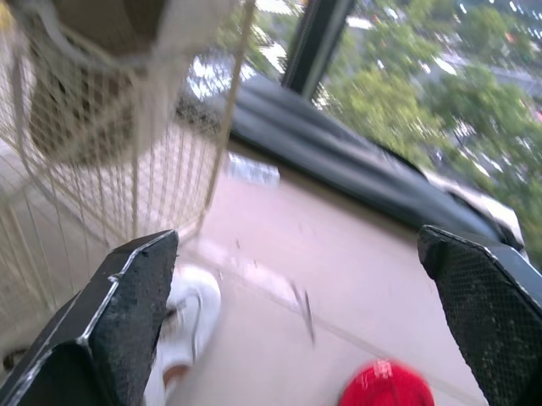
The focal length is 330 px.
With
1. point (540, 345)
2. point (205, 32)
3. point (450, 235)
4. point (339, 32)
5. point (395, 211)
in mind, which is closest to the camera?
point (540, 345)

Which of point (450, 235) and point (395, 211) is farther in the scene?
point (395, 211)

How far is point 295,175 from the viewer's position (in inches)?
17.42

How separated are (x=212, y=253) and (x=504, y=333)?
269 mm

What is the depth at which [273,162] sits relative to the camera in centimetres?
44.8

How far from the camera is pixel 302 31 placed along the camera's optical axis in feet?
2.593

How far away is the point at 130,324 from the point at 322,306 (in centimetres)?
26.0

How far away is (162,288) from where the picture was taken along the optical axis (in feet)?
0.290

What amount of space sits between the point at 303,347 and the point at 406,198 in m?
0.251

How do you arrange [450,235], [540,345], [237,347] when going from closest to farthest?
[540,345] < [450,235] < [237,347]

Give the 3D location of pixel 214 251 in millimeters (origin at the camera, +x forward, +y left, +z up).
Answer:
(315, 53, -44)

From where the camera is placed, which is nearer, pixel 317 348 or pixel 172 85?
pixel 172 85

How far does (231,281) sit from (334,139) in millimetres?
270

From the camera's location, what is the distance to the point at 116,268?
69 millimetres

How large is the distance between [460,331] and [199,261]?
0.249 metres

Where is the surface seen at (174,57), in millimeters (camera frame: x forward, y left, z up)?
(180, 52, 81)

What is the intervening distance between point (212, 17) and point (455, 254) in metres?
0.174

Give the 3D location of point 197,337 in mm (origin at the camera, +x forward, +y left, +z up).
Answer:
(251, 55, -101)

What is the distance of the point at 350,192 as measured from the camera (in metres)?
0.433

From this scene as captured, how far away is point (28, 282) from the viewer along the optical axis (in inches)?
9.69

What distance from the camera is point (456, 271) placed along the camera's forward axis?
0.082 meters

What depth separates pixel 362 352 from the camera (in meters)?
0.285

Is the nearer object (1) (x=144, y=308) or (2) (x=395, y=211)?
(1) (x=144, y=308)
